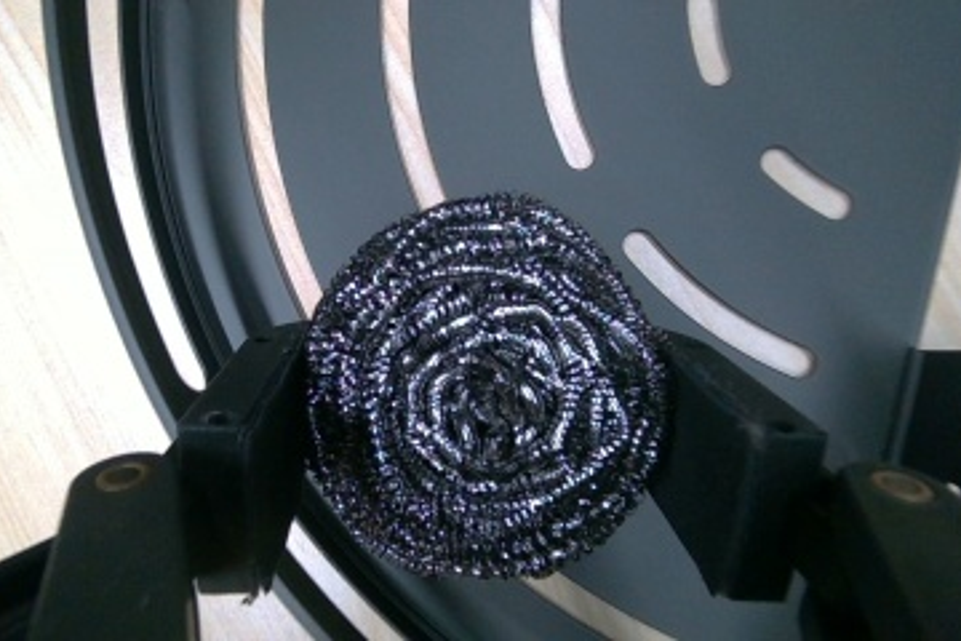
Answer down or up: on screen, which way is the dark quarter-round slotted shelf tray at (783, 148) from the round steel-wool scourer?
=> up
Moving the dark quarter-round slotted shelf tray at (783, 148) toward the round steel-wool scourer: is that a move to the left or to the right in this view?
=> left
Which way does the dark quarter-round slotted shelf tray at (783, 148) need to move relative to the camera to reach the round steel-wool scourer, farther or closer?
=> closer
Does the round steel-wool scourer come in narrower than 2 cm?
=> no
